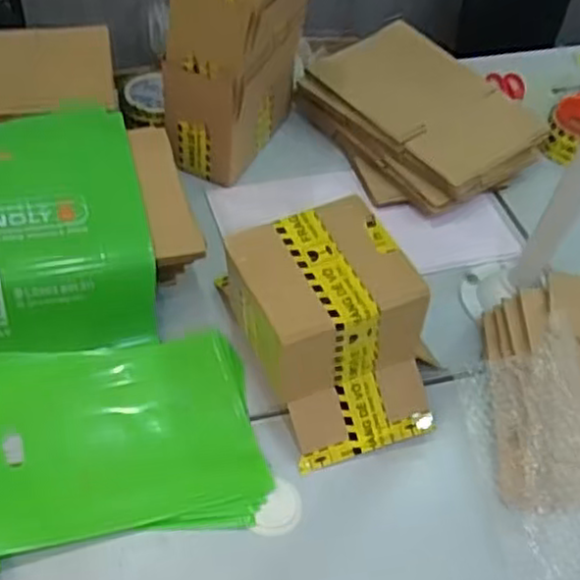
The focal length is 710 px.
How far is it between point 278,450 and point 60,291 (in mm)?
278

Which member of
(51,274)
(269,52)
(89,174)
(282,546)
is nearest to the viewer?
(282,546)

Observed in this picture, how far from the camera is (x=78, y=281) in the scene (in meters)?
0.722

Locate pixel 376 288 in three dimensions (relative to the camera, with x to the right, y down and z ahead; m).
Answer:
(0.084, 0.002, 0.720)

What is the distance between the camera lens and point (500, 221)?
3.328ft

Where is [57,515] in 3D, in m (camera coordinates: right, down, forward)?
(-0.225, 0.218, 0.643)

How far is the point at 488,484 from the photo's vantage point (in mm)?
716

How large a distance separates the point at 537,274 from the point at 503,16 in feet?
3.282

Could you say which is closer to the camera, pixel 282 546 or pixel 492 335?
pixel 282 546

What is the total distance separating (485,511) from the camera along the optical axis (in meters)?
0.687

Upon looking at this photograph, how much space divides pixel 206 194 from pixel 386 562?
0.548 meters

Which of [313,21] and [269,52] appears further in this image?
[313,21]

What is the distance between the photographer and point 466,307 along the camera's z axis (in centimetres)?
87.7

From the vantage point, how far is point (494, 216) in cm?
102.5

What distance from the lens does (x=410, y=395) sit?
0.746 meters

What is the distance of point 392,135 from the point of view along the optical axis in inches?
40.04

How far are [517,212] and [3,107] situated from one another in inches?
28.14

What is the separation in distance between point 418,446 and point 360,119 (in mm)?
501

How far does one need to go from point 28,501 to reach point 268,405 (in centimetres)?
26.6

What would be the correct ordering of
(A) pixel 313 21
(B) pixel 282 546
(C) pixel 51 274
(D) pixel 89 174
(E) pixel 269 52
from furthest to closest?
1. (A) pixel 313 21
2. (E) pixel 269 52
3. (D) pixel 89 174
4. (C) pixel 51 274
5. (B) pixel 282 546

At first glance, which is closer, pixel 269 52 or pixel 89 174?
pixel 89 174

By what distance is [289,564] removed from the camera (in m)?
0.638

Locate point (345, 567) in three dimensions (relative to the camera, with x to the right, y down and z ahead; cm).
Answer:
(5.3, 26.3, 64.1)
